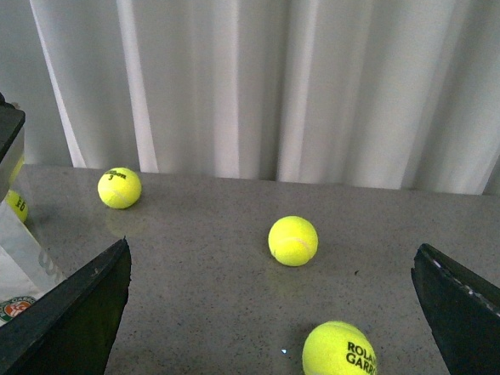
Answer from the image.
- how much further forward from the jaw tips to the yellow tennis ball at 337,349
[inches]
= 4.1
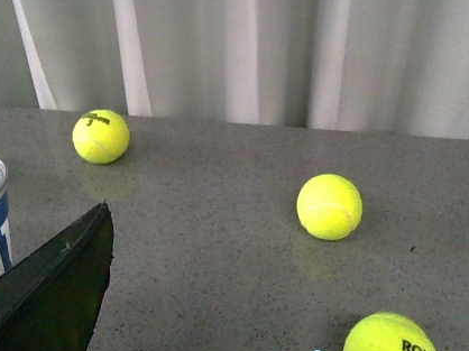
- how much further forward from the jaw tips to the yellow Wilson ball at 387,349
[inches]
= 4.1
